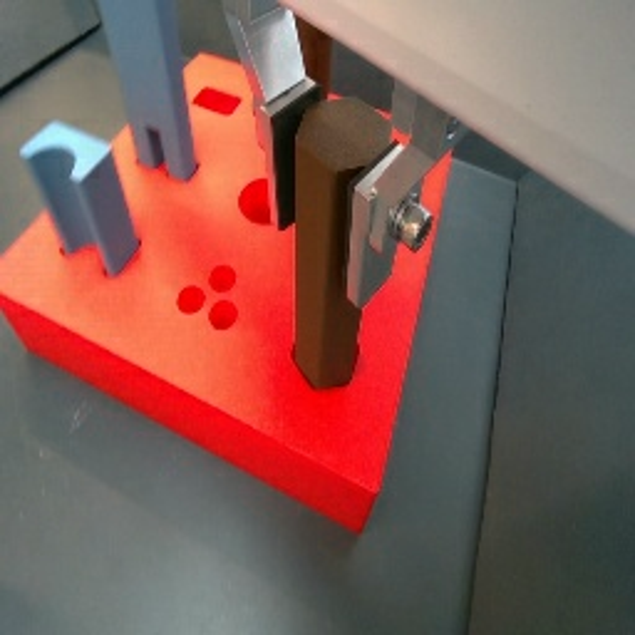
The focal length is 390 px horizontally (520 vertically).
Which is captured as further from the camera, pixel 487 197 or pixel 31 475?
pixel 487 197

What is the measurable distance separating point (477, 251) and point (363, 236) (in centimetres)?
22.8

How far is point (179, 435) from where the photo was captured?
0.229 metres

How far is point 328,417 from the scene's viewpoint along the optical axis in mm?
185

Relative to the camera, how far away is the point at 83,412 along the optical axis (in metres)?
0.232

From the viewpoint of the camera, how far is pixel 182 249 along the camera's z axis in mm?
231

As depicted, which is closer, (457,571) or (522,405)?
(457,571)

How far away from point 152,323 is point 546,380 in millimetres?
226

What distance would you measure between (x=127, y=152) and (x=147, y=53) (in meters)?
0.073

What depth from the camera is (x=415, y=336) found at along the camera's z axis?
273mm

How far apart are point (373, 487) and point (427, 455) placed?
7.5cm

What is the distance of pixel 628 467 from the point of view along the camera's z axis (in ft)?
0.571

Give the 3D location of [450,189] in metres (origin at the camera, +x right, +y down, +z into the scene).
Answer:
(0.128, -0.088, 0.353)

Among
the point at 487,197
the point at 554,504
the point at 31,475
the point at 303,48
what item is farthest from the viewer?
the point at 487,197

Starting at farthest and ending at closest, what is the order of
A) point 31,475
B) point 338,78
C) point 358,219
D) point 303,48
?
1. point 338,78
2. point 303,48
3. point 31,475
4. point 358,219

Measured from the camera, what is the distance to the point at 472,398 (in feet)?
0.827

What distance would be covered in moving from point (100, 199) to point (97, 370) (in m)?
0.075

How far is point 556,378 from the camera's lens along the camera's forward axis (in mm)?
224

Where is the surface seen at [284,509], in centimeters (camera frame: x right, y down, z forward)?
(-1.4, 7.9, 21.2)

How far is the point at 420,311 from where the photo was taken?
28.4 cm

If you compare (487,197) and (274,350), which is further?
(487,197)

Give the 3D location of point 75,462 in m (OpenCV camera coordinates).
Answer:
(-0.133, 0.062, 0.218)

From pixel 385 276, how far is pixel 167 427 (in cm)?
15.3
